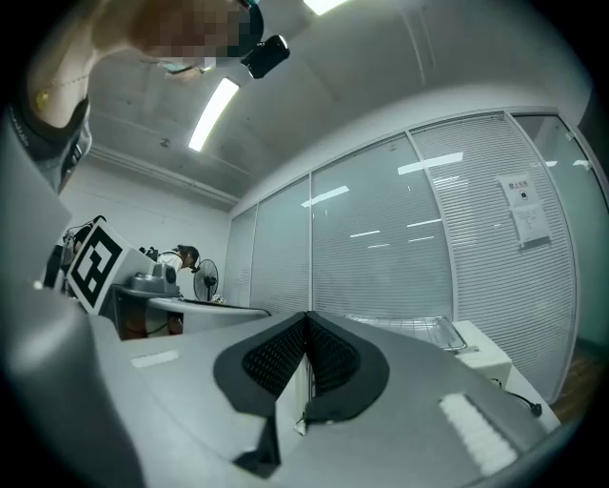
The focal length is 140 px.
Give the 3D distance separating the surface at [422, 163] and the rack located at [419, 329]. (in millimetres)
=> ~1139 mm
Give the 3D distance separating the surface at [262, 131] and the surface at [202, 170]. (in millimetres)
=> ~1486 mm
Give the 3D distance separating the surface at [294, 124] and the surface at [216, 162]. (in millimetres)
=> ~1681 mm
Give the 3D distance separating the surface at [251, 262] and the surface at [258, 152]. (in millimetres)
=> ~2069 mm
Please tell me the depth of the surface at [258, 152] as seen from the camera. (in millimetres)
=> ~2419 mm
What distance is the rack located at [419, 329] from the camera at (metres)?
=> ~0.278 m
